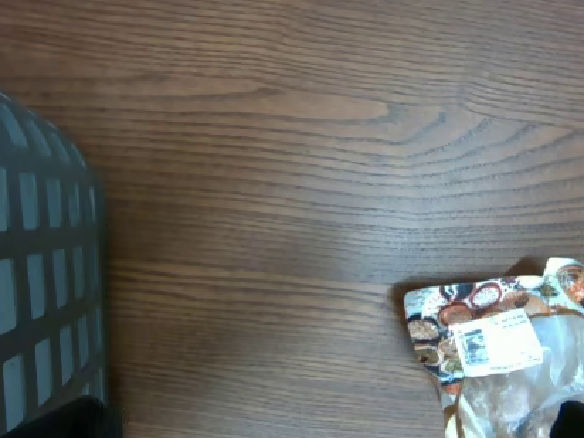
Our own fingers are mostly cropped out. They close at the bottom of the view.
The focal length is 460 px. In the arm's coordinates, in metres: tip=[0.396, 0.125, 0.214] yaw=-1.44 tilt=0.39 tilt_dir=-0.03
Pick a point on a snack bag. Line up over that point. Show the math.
Snack bag: pixel (516, 335)
Spot straight below the gripper: (311, 284)
Error right in the picture ≈ 0.126 m
Error up in the picture ≈ -0.028 m
Picture right, in the arm's axes = (cos(yaw), sin(yaw)) = (cos(-1.44), sin(-1.44)) = (0.130, -0.991)
Picture up, in the arm's axes = (-sin(yaw), cos(yaw)) = (0.991, 0.130)
Move = error right × picture right + error up × picture up = 0.126 × (0.130, -0.991) + (-0.028) × (0.991, 0.130) = (-0.011, -0.129) m
New position = tip + move = (0.396, 0.125) + (-0.011, -0.129) = (0.385, -0.004) m
Distance to move = √((-0.011)² + (-0.129)²) = 0.129 m
Lined up already (within 0.02 m)? 0.129 ≥ 0.02, so no
